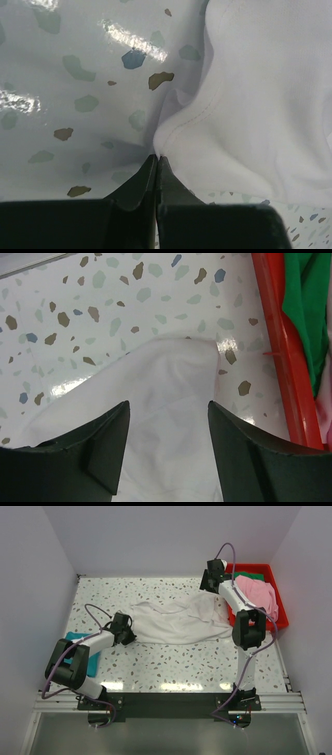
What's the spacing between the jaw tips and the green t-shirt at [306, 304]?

161 mm

